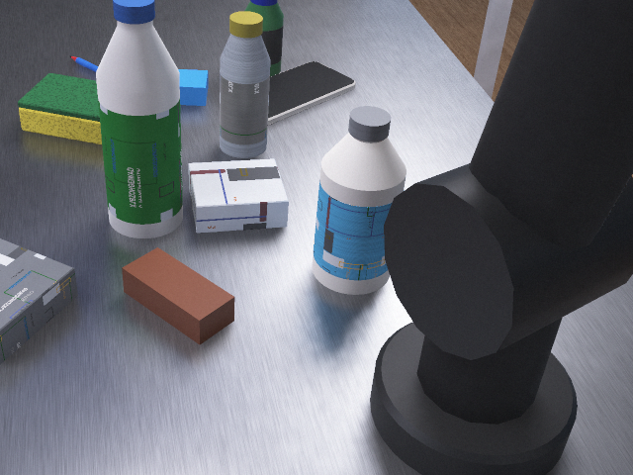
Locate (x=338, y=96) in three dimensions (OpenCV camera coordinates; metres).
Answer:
(0.025, -0.157, 0.941)

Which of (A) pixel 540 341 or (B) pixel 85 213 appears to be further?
(B) pixel 85 213

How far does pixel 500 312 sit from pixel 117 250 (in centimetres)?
36.8

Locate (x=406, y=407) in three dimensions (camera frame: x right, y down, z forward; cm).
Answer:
(5.7, 10.8, 53.5)

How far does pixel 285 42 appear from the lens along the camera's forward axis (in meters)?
1.047

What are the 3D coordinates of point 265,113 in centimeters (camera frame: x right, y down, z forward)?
(-4.9, -11.9, 80.8)

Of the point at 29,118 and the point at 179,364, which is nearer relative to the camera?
the point at 179,364

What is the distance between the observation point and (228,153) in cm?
82.4

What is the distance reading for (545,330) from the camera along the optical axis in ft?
1.603

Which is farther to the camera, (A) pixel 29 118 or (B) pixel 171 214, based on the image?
(A) pixel 29 118

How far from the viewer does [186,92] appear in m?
0.891

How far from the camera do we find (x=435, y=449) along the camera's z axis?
51.4cm

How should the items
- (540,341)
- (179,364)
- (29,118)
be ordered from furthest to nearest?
(29,118) > (179,364) > (540,341)

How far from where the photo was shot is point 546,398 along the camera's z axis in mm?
550

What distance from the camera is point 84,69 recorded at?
94.7 centimetres

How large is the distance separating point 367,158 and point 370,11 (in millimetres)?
593

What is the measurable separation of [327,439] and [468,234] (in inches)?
7.57

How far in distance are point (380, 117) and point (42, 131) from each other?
0.382 metres

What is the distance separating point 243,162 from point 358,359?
9.32 inches

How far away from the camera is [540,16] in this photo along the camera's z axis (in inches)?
15.03

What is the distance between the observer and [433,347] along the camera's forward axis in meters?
0.522

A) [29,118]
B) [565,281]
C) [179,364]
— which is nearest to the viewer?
[565,281]

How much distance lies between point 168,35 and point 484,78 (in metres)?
1.296
